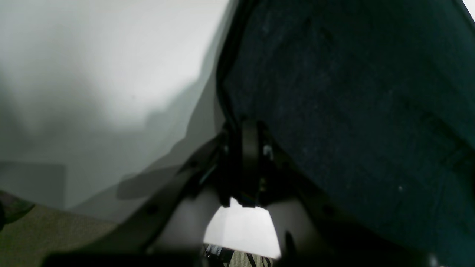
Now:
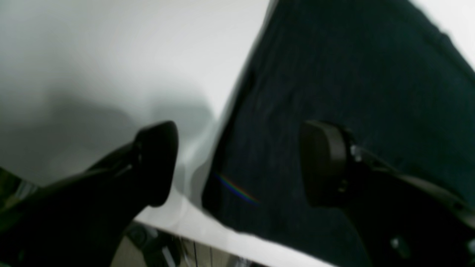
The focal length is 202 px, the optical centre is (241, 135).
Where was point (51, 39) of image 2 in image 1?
out of view
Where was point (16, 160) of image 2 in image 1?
out of view
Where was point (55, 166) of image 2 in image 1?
out of view
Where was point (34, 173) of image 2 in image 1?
out of view
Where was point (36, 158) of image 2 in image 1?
out of view
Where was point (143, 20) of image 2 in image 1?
out of view
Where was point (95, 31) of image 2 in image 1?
out of view
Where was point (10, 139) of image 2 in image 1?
out of view
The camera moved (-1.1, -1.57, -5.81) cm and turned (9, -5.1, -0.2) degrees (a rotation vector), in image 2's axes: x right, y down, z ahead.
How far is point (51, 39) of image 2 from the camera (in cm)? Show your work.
In image 1: out of view, so can't triangulate
Estimated depth ~ 16.0 cm
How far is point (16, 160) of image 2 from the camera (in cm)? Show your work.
In image 1: out of view, so can't triangulate
Estimated depth ~ 14.5 cm
